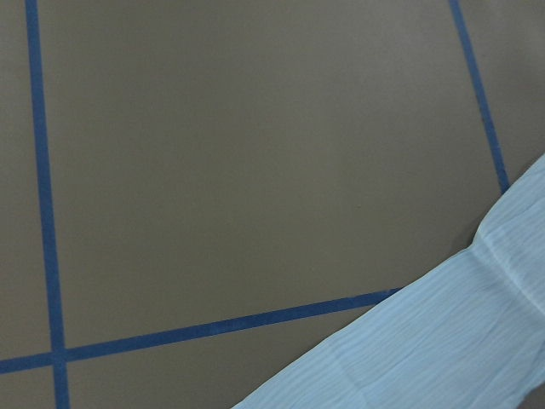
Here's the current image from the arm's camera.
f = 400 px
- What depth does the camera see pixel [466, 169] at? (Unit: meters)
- Approximately 0.366 meters.
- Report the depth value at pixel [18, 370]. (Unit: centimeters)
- Approximately 29.9 centimeters.
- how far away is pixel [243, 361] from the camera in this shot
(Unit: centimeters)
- Approximately 31.8 centimeters.
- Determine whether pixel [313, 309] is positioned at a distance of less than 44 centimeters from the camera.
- Yes.
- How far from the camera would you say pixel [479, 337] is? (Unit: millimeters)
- Approximately 341 millimeters.
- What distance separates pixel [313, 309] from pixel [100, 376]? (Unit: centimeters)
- Approximately 17.5 centimeters.
